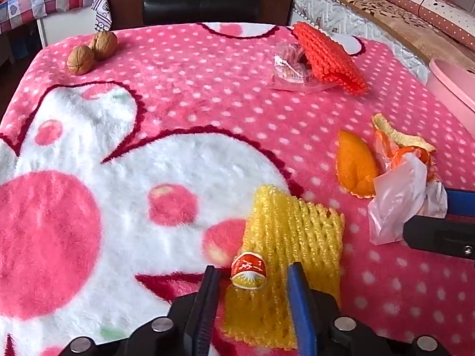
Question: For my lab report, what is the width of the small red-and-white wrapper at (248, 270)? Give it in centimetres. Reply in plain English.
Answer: The real-world width of the small red-and-white wrapper at (248, 270) is close to 1.6 centimetres.

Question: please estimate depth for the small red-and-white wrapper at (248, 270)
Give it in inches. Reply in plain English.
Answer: The small red-and-white wrapper at (248, 270) appears at a camera distance of 4.7 inches.

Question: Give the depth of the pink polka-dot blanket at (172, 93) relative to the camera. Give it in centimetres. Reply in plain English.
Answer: From the lens, the pink polka-dot blanket at (172, 93) is about 22.2 centimetres away.

